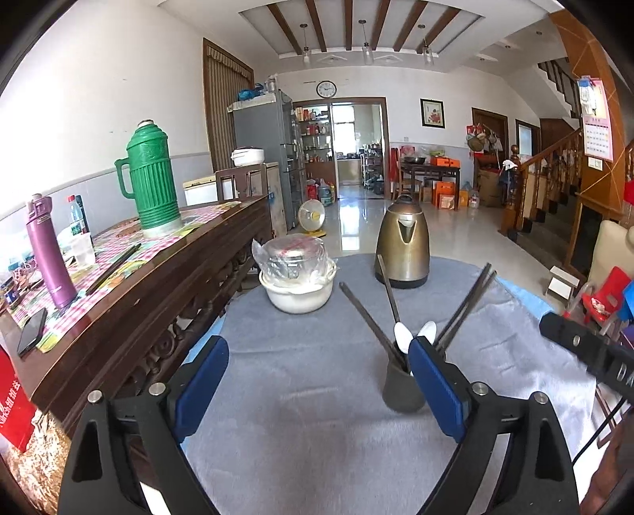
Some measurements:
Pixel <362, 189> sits 4.77 metres from the camera.
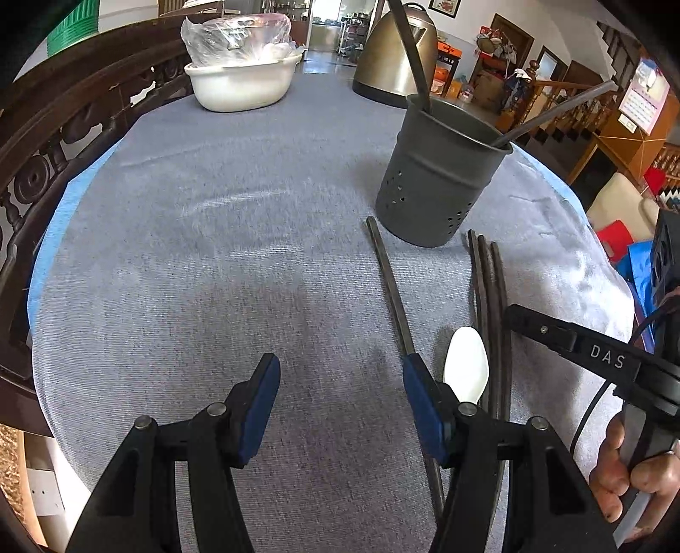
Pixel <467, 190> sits 0.16 metres from the camera.
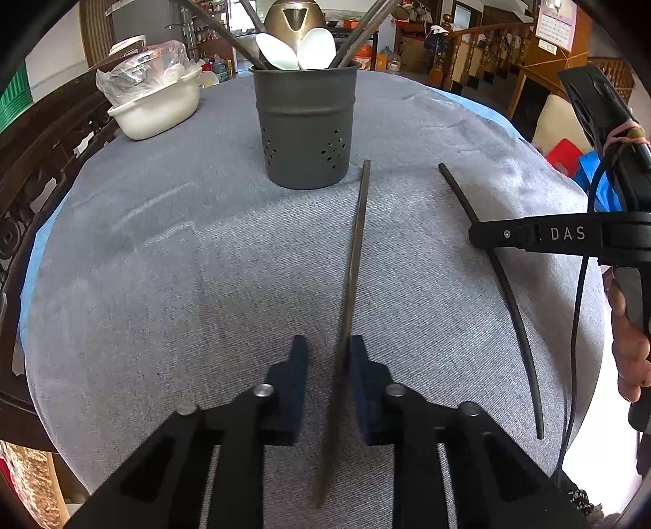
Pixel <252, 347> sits 0.13 metres from the camera.
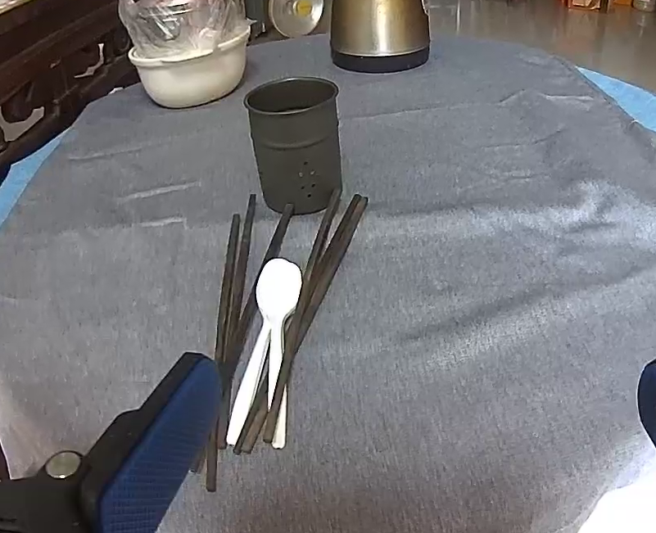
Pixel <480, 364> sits 0.31 metres from the camera.
